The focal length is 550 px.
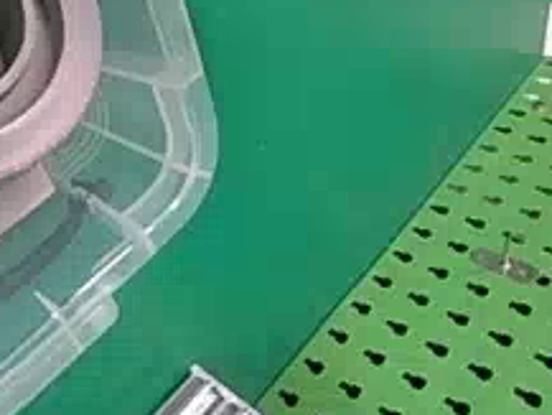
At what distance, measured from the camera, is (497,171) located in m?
0.841

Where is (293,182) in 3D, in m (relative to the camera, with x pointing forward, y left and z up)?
(0.545, -0.016, 0.025)

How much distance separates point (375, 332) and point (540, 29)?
0.600m

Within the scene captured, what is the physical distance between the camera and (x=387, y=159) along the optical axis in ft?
2.264

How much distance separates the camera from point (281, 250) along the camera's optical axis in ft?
1.871

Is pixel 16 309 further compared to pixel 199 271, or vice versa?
pixel 199 271

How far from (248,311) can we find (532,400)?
31.8 centimetres

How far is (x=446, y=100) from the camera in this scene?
2.510ft

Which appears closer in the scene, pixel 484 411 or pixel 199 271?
pixel 199 271

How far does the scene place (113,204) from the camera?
0.223 m

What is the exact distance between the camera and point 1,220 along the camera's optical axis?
210mm

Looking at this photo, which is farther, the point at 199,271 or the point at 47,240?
the point at 199,271

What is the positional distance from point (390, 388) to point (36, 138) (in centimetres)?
54.6

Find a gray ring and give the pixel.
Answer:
(69,72)

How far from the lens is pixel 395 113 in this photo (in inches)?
26.27

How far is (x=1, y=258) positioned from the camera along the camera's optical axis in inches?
8.47

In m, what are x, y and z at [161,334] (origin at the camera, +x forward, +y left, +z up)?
(0.464, 0.098, -0.109)

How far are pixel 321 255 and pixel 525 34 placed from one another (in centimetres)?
53.9
